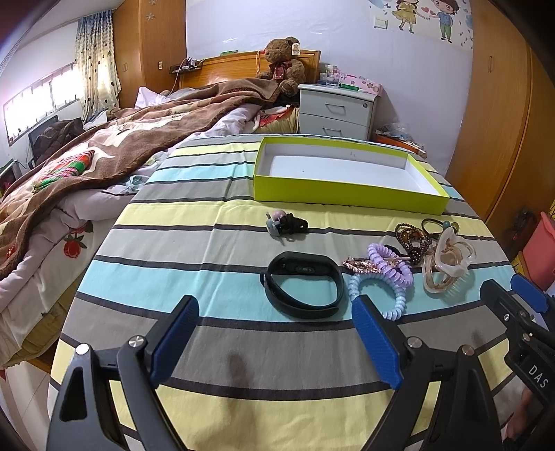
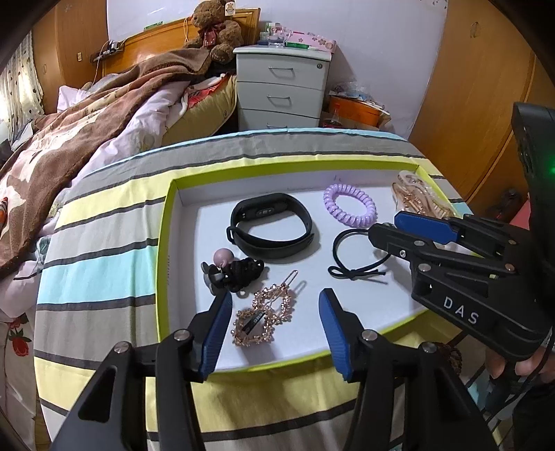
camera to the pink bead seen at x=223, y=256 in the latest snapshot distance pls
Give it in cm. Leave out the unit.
14.1
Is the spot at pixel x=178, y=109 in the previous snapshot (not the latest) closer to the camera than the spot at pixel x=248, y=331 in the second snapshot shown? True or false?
False
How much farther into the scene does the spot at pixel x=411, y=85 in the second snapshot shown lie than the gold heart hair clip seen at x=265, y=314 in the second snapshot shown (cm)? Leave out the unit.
70.5
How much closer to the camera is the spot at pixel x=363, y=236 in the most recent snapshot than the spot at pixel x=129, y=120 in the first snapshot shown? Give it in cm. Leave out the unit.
91.8
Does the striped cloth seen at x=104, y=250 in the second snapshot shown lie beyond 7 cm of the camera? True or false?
True
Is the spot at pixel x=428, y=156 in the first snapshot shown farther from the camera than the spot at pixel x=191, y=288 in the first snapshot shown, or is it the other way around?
spot at pixel x=428, y=156 in the first snapshot shown
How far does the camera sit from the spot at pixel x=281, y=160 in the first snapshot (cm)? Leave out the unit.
33.4
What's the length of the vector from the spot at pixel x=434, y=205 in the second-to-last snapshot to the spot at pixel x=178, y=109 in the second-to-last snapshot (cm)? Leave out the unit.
128.9
